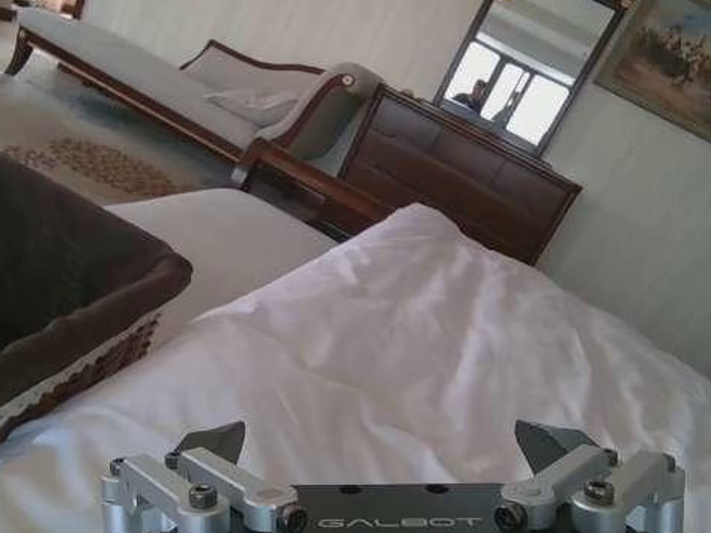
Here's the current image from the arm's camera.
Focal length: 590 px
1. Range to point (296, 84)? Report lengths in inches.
approx. 132.5 in
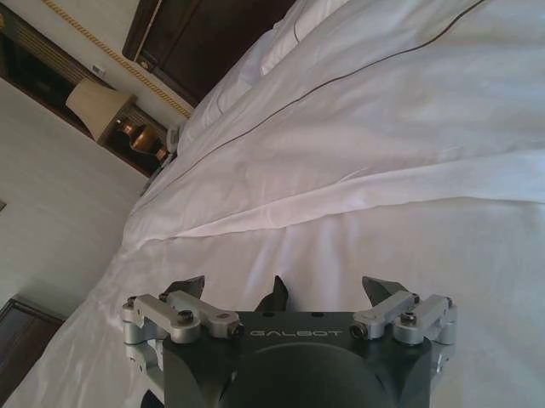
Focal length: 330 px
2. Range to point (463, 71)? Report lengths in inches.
approx. 10.9 in
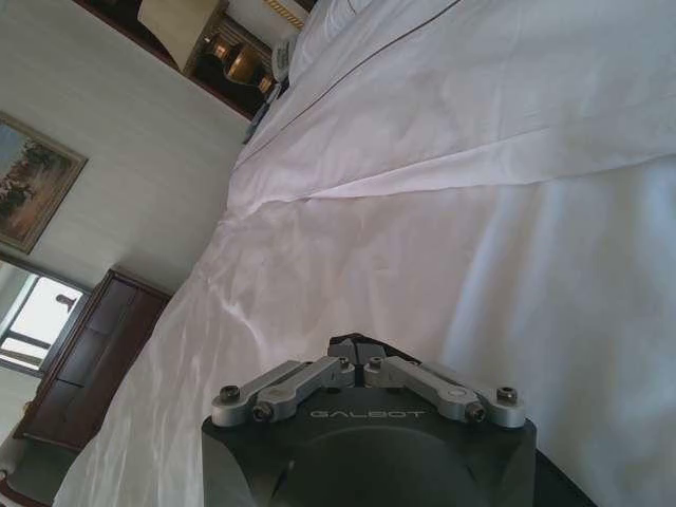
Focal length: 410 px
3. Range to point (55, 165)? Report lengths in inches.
approx. 113.7 in
